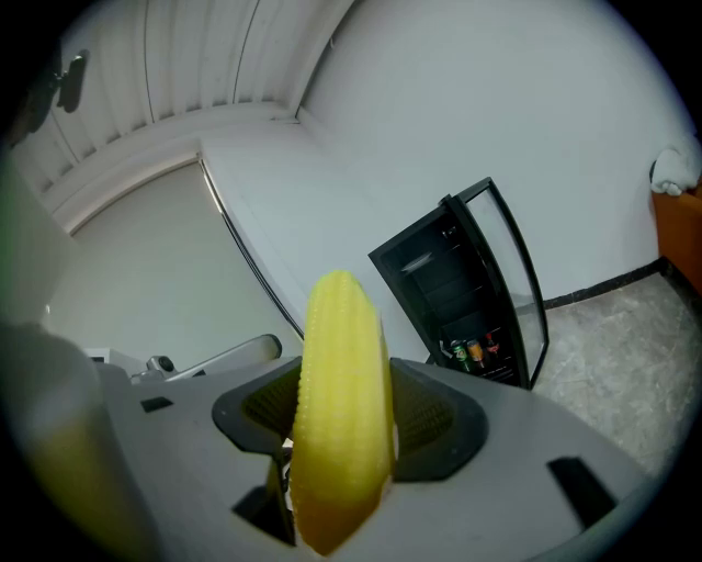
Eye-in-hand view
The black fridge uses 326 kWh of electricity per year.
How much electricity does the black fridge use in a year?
The black fridge uses 326 kWh per year.
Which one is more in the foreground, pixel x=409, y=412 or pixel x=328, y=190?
Pixel x=409, y=412.
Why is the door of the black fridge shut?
It isn't; the door is open.
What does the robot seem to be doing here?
It seems to be holding a corn cob in its gripper, perhaps to move it somewhere.
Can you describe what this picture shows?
A gripper holds a yellow corn cob in a room with pale walls, with an open black fridge holding a few drinks in the background.
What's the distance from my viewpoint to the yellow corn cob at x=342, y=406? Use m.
Around 0.068 metres.
